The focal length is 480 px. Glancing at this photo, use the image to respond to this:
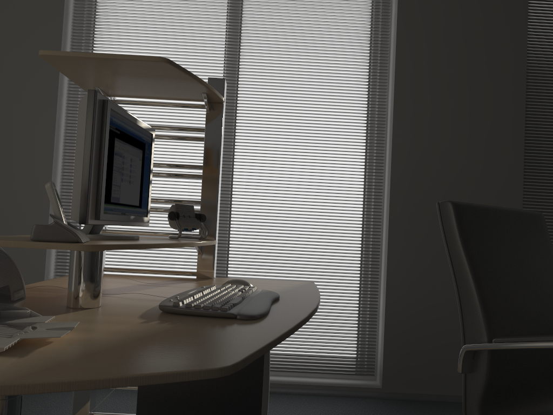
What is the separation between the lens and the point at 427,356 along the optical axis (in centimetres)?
281

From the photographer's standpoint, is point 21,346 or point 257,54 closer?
point 21,346

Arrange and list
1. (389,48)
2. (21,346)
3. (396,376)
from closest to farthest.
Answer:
1. (21,346)
2. (396,376)
3. (389,48)

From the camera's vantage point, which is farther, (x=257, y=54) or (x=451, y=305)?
(x=257, y=54)

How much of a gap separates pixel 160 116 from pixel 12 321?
89.3 inches

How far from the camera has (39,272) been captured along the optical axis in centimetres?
280

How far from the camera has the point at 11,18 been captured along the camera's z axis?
2.86m

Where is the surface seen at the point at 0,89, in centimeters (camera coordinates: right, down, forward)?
(-163, -70, 284)

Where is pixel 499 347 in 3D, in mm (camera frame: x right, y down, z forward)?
(496, 311, 1064)

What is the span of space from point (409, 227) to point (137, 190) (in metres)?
1.75

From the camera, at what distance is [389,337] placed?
2815mm

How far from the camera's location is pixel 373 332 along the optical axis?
2955 mm

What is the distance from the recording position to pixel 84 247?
44.5 inches

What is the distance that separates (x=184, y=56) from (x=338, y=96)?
1.01 meters

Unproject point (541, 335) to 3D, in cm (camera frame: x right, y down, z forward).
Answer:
(56, 27, 101)

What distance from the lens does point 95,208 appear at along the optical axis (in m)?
1.36

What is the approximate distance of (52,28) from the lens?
2859 mm

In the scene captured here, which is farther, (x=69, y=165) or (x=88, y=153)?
(x=69, y=165)

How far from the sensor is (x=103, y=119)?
137cm

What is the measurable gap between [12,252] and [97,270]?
1.96m

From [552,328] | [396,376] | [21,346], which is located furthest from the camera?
[396,376]

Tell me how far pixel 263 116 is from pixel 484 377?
2224 mm

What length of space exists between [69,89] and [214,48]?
0.93 meters
